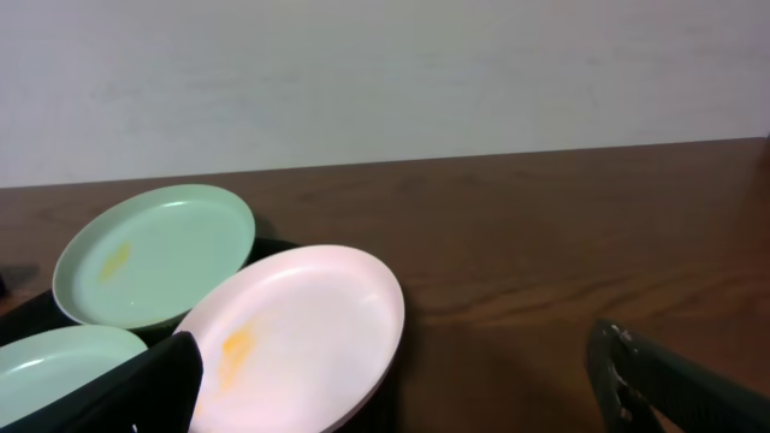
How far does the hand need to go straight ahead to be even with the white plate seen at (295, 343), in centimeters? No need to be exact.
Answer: around 16 cm
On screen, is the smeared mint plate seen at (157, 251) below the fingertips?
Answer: no
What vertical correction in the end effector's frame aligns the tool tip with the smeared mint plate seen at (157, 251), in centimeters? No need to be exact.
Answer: down 13 cm
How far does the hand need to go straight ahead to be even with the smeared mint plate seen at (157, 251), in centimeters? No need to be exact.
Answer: around 27 cm
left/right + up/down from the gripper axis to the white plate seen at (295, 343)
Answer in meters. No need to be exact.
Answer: left 0.07 m / down 0.14 m
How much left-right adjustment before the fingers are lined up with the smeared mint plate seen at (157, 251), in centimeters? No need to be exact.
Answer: left 23 cm
